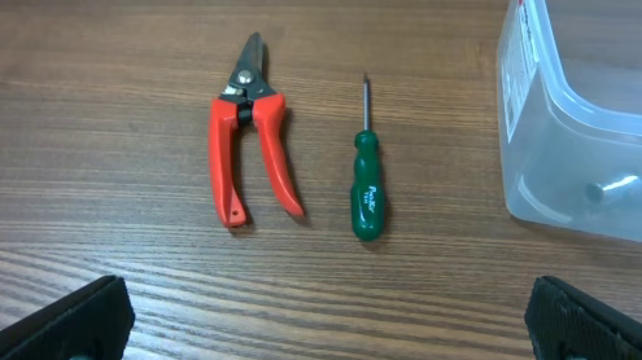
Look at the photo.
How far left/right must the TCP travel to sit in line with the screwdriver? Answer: Right 20 millimetres.
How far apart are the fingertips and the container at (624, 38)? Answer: 327 millimetres.
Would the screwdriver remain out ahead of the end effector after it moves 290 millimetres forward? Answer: No.
